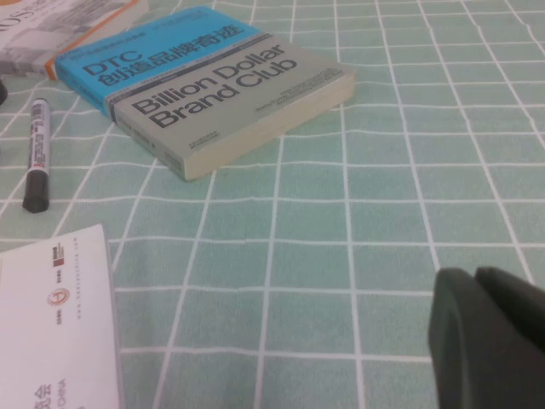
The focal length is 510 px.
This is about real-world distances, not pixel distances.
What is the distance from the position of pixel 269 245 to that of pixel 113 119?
0.196 meters

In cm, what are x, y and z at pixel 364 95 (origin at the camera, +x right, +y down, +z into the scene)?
(8.3, -9.7, 43.8)

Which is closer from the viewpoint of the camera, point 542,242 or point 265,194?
point 542,242

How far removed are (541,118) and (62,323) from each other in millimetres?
362

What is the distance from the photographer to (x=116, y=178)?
373 millimetres

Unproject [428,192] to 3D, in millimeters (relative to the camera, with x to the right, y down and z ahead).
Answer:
(107, -12, 338)

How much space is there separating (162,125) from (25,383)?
20.7 centimetres

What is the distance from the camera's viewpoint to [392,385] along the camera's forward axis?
0.237 m

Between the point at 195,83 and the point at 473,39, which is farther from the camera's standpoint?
the point at 473,39

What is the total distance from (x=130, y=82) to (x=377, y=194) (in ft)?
0.770

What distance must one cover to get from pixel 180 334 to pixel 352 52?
1.137ft

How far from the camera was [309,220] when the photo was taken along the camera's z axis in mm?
324

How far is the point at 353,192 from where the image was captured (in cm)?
34.3

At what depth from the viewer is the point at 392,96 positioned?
0.433 metres

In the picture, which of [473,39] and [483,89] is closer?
[483,89]

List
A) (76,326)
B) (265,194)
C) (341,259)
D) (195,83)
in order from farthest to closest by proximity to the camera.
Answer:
1. (195,83)
2. (265,194)
3. (341,259)
4. (76,326)

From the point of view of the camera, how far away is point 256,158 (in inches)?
14.96

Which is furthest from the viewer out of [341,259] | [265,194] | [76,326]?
[265,194]

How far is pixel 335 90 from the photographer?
1.371 ft

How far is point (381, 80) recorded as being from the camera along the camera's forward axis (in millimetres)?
457

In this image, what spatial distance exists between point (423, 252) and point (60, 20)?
48.5 cm

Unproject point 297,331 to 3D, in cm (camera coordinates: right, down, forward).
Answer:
(1.6, 6.2, 26.2)

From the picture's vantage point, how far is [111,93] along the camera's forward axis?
42.7 centimetres
